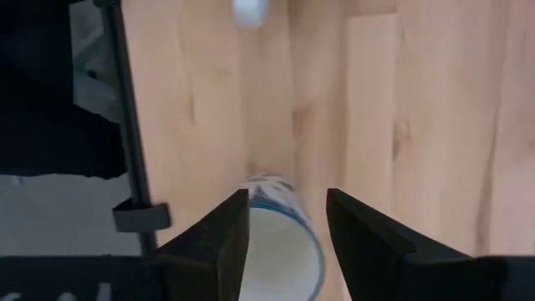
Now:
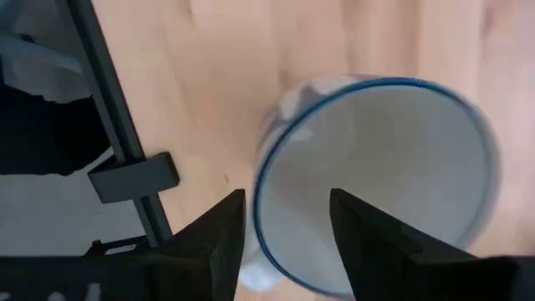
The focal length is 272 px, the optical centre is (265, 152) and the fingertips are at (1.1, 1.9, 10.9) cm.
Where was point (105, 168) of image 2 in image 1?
[125, 208]
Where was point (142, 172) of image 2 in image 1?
[147, 215]
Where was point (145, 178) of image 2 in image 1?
[148, 219]
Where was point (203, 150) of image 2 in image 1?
[190, 206]
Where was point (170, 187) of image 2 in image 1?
[163, 228]
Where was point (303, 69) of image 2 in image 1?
[264, 162]
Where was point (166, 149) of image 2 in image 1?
[166, 201]
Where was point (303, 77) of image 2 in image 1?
[263, 168]
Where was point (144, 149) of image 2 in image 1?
[151, 198]
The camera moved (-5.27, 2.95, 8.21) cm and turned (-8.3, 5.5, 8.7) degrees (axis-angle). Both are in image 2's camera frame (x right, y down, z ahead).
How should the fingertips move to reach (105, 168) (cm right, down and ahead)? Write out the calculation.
Same point in image 1: (125, 208)
Lens distortion: small
Corrected for the turn = (125, 208) rotated by (8.3, -5.5, -8.7) degrees = (102, 193)
Disparity in y = 193 − 168 = 25 px
Pixels from centre = 193 − 152 = 41 px
Depth = (focal length × move down − pixels from centre × move ahead) ÷ disparity = (272 × 2.95 − 41 × 8.21) ÷ 25 = (802.4 − 336.61) ÷ 25 = 465.79 ÷ 25 = 18.6 cm
Right of the camera = (x − centre x) × depth ÷ focal length = (105 − 265) × 18.6 ÷ 272 = -10.9 cm
Down from the camera = (y − centre y) × depth ÷ focal length = (168 − 152) × 18.6 ÷ 272 = 1.1 cm
Offset = (right, down, depth) − fingertips = (-10.9, 1.1, 18.6) − (1.1, 1.9, 10.9) = (-12.0, -0.8, 7.7) cm
Between the fingers? no
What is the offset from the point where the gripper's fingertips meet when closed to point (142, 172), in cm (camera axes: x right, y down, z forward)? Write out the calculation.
Same point in image 1: (147, 215)
Lens distortion: small
Corrected for the turn = (147, 215) rotated by (8.3, -5.5, -8.7) degrees = (127, 196)
Disparity in y = 196 − 172 = 24 px
Pixels from centre = 196 − 152 = 44 px
Depth = (focal length × move down − pixels from centre × move ahead) ÷ disparity = (272 × 2.95 − 44 × 8.21) ÷ 24 = (802.4 − 361.24) ÷ 24 = 441.16 ÷ 24 = 18.4 cm
Right of the camera = (x − centre x) × depth ÷ focal length = (142 − 265) × 18.4 ÷ 272 = -8.3 cm
Down from the camera = (y − centre y) × depth ÷ focal length = (172 − 152) × 18.4 ÷ 272 = 1.4 cm
Offset = (right, down, depth) − fingertips = (-8.3, 1.4, 18.4) − (1.1, 1.9, 10.9) = (-9.4, -0.5, 7.5) cm
Between the fingers? no
